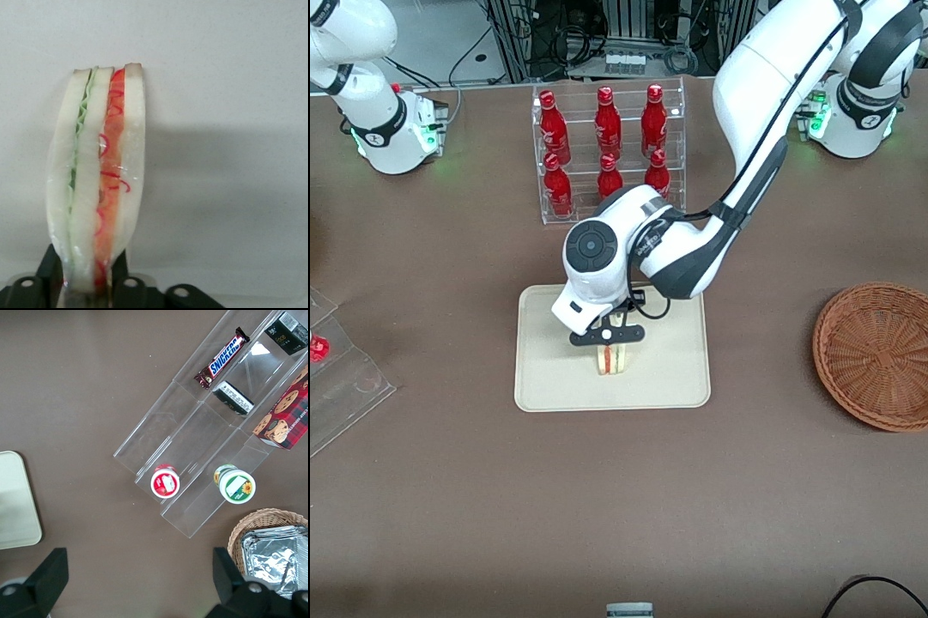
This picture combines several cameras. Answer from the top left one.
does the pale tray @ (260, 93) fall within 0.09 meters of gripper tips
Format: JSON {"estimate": false}
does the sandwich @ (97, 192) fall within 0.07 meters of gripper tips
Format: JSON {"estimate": true}
